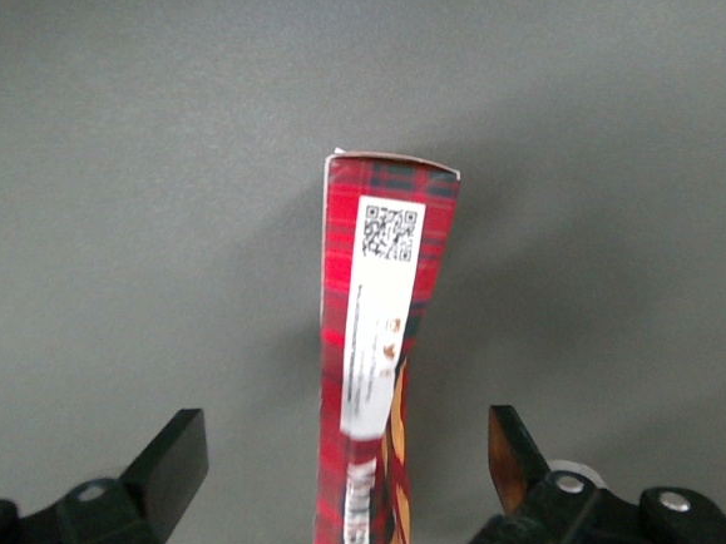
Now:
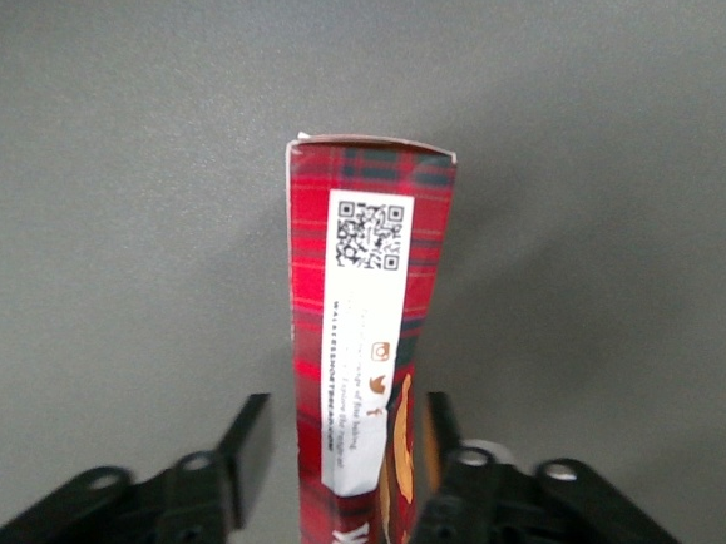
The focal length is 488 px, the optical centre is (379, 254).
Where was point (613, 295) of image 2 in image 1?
[587, 292]
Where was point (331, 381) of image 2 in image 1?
[353, 348]
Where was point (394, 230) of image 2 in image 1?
[408, 230]
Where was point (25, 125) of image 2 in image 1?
[77, 119]
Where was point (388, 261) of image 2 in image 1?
[402, 254]
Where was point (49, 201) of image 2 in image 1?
[94, 186]
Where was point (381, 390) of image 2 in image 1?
[392, 356]
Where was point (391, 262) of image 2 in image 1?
[405, 255]
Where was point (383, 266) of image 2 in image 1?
[398, 258]
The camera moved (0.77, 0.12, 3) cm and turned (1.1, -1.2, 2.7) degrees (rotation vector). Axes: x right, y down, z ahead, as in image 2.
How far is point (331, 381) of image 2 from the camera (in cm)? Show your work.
Match in image 1: (353, 348)
Lens distortion: small
With the camera's turn undone = (353, 348) rotated by (-1.1, 1.2, -2.7) degrees = (368, 359)
Disparity in x = 368 - 331 = 37 px
Pixels from centre = 368 - 379 = -11 px
Depth = (focal length × move right - pixels from centre × move ahead) / disparity = (488 × 0.77 - (-11) × 3) / 37 = (375.76 - (-33)) / 37 = 408.76 / 37 = 11.0 cm
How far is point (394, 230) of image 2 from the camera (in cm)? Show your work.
Match in image 1: (408, 230)
Lens distortion: small
With the camera's turn undone = (408, 230) rotated by (-1.1, 1.2, -2.7) degrees = (417, 238)
Disparity in x = 417 - 394 = 23 px
Pixels from centre = 417 - 379 = 38 px
Depth = (focal length × move right - pixels from centre × move ahead) / disparity = (488 × 0.77 - 38 × 3) / 23 = (375.76 - 114) / 23 = 261.76 / 23 = 11.4 cm
